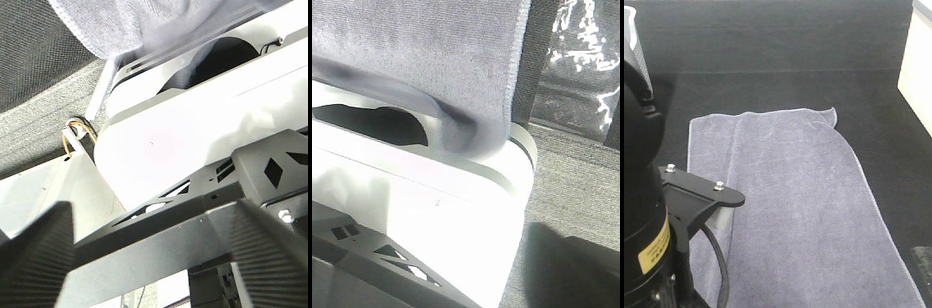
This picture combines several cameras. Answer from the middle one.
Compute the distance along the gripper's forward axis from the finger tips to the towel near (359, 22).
~189 mm
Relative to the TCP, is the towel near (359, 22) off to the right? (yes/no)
no
